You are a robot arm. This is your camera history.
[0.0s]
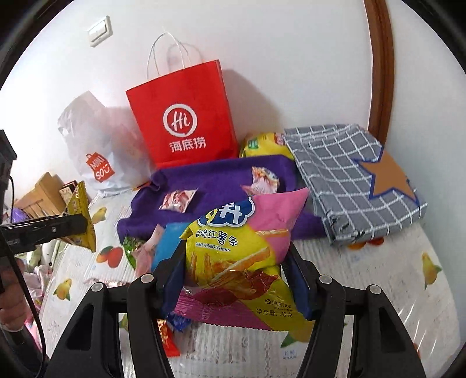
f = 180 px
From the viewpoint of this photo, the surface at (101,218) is 39 cm away.
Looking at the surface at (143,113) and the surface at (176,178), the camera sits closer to the surface at (143,113).
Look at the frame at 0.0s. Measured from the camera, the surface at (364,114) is 43 cm away.
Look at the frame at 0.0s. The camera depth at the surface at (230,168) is 43 cm.
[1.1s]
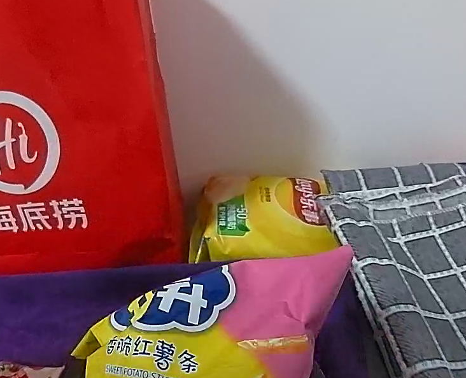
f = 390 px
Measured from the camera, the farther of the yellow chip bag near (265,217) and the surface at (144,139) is the yellow chip bag near (265,217).
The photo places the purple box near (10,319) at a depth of 29 cm.
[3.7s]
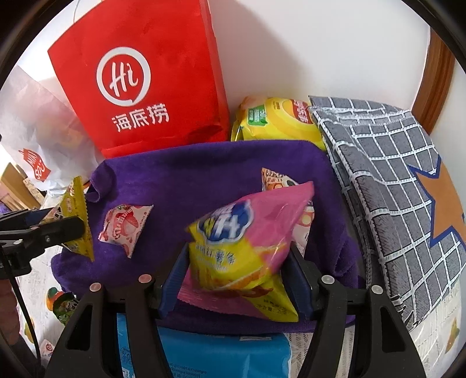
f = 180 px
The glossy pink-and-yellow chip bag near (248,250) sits 9 cm from the camera.
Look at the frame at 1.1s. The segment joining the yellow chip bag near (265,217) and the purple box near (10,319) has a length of 24 cm.
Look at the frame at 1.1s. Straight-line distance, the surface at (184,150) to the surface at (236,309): 30 cm.
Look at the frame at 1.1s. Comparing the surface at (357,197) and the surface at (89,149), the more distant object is the surface at (357,197).
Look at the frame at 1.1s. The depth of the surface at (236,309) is 10 cm.
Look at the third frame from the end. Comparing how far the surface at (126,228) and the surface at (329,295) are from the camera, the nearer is the surface at (329,295).
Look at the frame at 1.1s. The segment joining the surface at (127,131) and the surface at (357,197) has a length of 21 cm.
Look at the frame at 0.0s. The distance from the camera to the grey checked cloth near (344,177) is 33 cm.
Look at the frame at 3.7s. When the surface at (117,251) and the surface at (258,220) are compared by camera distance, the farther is the surface at (117,251).
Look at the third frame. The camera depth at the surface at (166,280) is 7 cm.
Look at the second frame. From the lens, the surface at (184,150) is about 39 cm away.
